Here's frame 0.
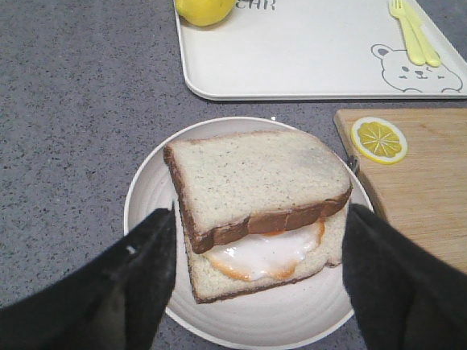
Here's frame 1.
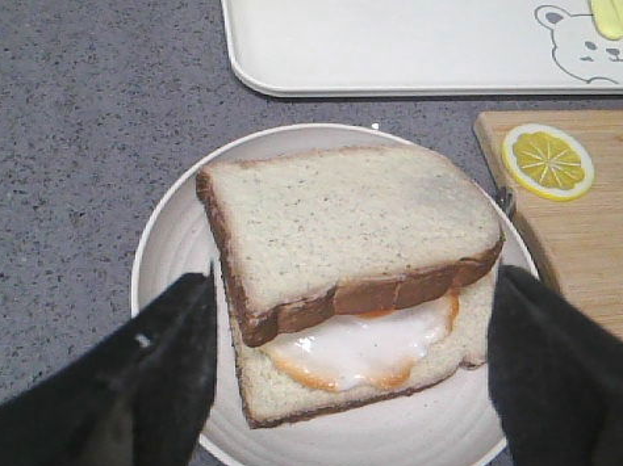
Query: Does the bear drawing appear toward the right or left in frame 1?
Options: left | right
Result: right
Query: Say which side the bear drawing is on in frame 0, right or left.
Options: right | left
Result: right
